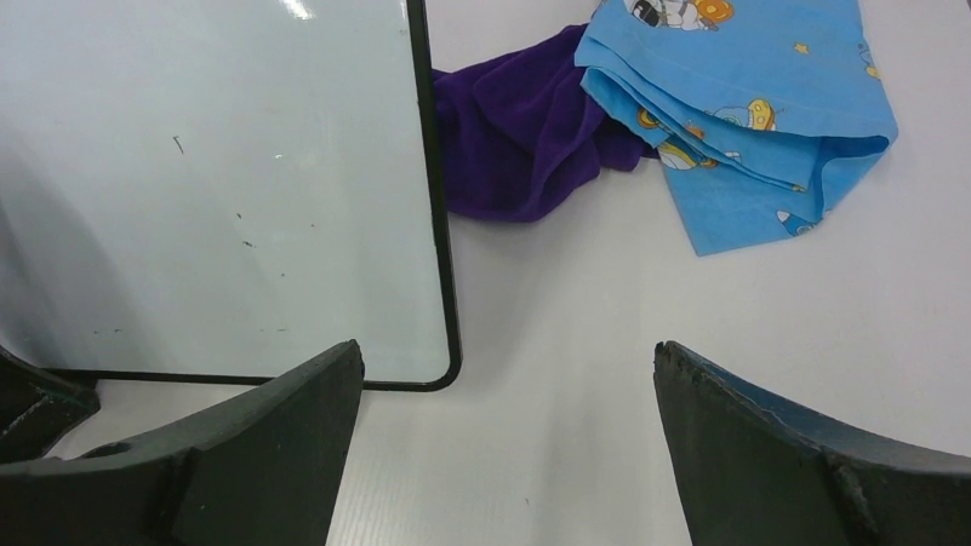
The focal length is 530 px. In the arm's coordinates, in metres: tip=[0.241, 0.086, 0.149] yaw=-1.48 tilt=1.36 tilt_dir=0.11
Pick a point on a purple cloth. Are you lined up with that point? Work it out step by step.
Purple cloth: pixel (530, 138)
Where the gripper would land if it went straight down: (526, 448)
Offset right in the picture ≈ 0.007 m
Offset up in the picture ≈ 0.187 m
Picture right, in the arm's axes = (cos(yaw), sin(yaw)) = (cos(-1.48), sin(-1.48)) = (0.091, -0.996)
Picture up, in the arm's axes = (-sin(yaw), cos(yaw)) = (0.996, 0.091)
Move = offset right * picture right + offset up * picture up = 0.007 * (0.091, -0.996) + 0.187 * (0.996, 0.091) = (0.187, 0.010) m
Target = tip + move = (0.241, 0.086) + (0.187, 0.010) = (0.428, 0.096) m
Length of the move = sqrt(0.187^2 + 0.010^2) = 0.187 m
Lined up (within 0.02 m)? 0.187 >= 0.02, so no
